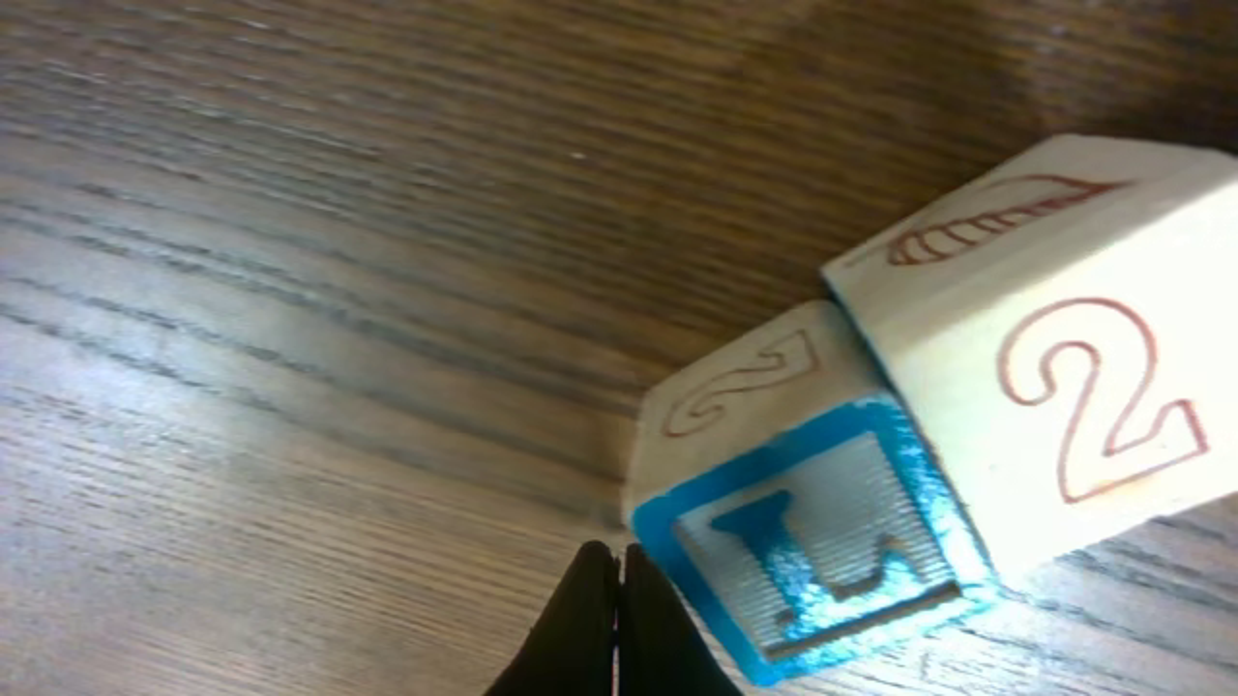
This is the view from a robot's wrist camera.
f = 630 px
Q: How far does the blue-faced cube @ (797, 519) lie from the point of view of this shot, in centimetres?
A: That's 7 cm.
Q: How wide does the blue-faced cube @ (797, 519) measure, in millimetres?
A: I'd estimate 32 mm.
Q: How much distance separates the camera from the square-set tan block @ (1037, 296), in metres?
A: Maybe 0.06 m.
